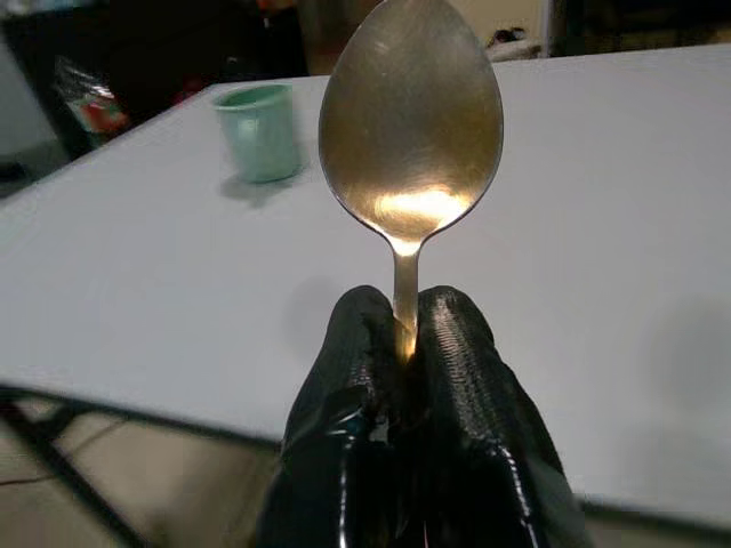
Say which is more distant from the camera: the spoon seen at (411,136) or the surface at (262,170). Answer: the surface at (262,170)
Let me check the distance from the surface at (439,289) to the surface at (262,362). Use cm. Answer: about 18.7 centimetres
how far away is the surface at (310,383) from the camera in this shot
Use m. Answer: about 0.071 metres
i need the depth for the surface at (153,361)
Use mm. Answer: about 286 millimetres
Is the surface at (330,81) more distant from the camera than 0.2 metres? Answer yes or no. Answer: no
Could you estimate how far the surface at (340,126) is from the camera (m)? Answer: about 0.114 metres
